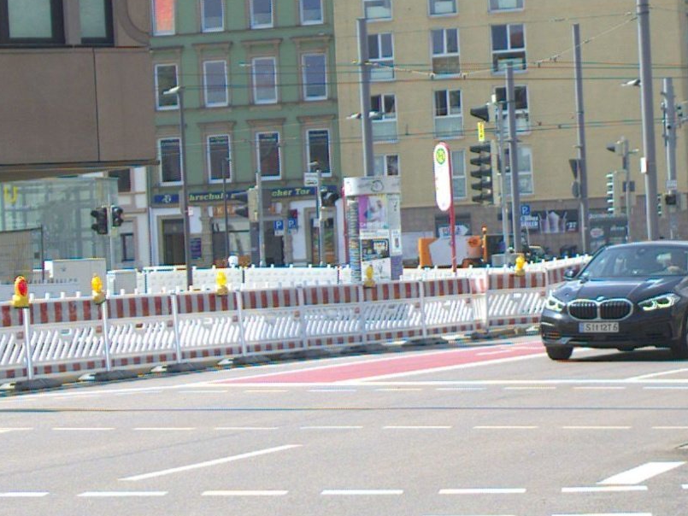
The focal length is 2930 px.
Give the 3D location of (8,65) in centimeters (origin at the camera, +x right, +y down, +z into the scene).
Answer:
(-515, -294, 4491)

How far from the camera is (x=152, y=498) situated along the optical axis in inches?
677

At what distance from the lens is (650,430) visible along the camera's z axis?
22.2m

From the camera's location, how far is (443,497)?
17.0 metres

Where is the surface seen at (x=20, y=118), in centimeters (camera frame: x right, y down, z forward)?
(-499, -214, 4494)

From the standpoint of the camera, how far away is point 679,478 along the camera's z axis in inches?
707

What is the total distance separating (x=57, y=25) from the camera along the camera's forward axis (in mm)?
45561

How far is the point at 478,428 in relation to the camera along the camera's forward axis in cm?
2268

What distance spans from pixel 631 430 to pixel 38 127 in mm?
24122

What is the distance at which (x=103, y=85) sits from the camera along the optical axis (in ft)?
150

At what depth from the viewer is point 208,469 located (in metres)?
19.2

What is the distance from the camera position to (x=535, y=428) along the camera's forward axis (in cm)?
2252

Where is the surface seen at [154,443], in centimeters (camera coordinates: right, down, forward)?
(-142, 139, 2192)
